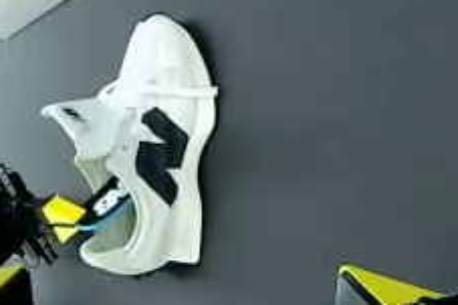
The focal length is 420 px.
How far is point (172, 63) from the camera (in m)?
0.449
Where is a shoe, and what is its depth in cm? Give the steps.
Pixel: (140, 136)
Edge pixels: (77, 165), (210, 129)
Apparent span = √((210 - 77)² + (165 - 129)²) = 138 px
True span ≈ 14.7 cm
Distance = focal length · true span / apparent span = 420 · 14.7 / 138 = 44.7 cm
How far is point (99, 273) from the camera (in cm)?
59.5
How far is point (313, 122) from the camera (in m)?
0.377
